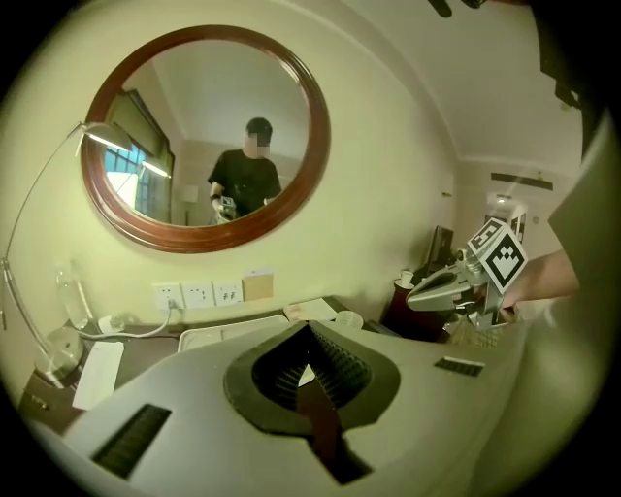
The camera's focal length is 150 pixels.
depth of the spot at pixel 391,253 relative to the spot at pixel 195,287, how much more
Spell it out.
fifty-four centimetres
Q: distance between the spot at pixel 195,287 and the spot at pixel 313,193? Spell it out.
fifty centimetres
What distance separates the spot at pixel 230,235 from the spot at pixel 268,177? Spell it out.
twenty centimetres
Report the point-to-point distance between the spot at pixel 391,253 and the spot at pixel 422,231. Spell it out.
sixty-two centimetres
